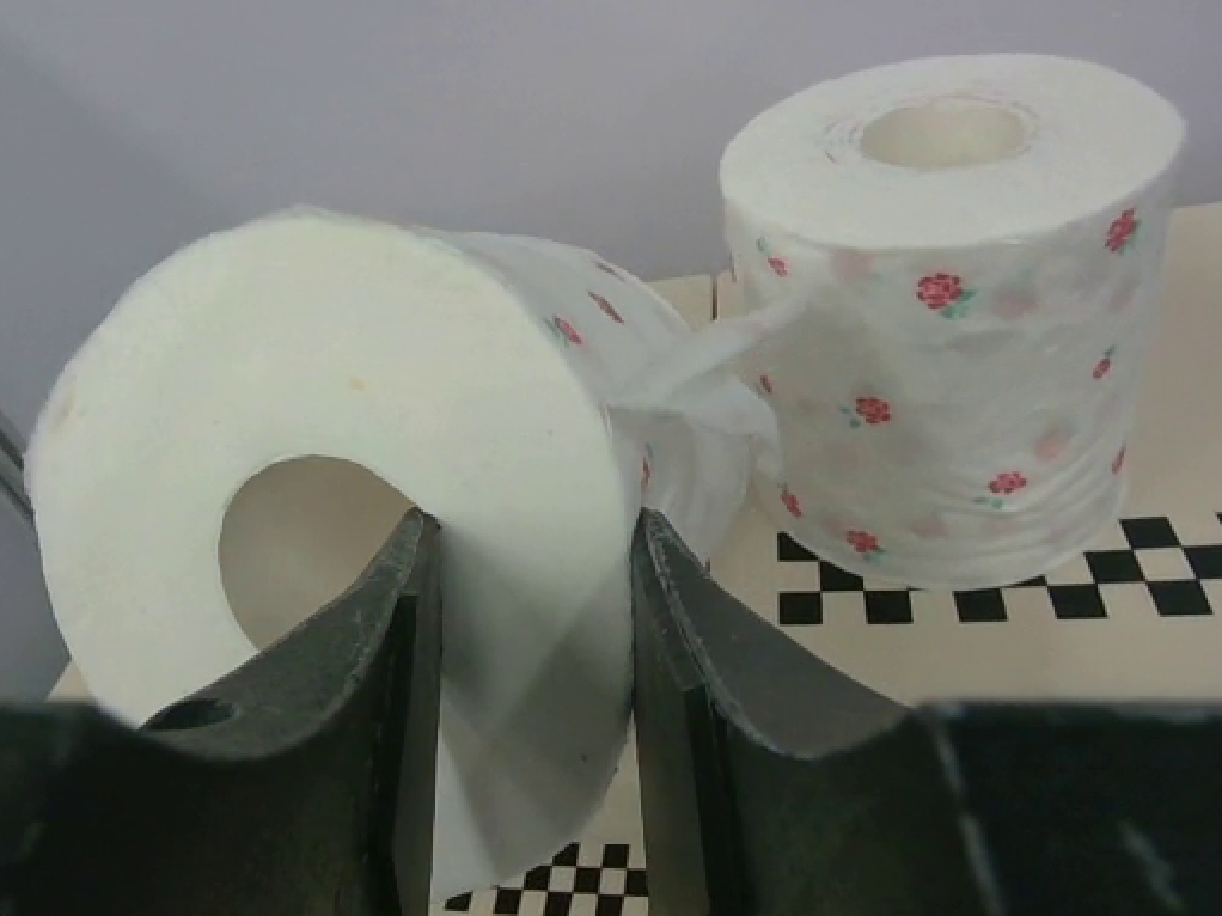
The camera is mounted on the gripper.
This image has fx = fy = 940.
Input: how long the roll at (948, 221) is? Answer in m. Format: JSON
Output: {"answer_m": 0.149}
